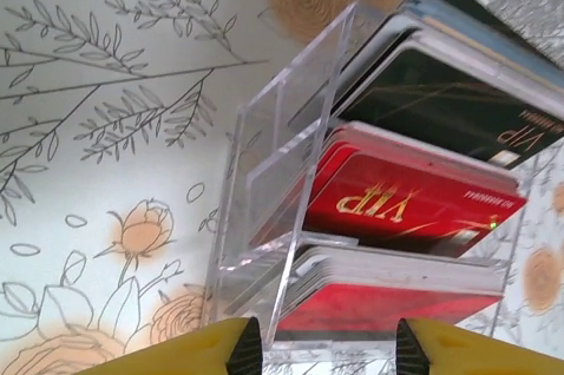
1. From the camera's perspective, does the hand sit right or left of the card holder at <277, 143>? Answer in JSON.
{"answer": "right"}
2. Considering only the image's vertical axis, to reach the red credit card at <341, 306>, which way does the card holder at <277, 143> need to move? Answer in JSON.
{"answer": "down"}
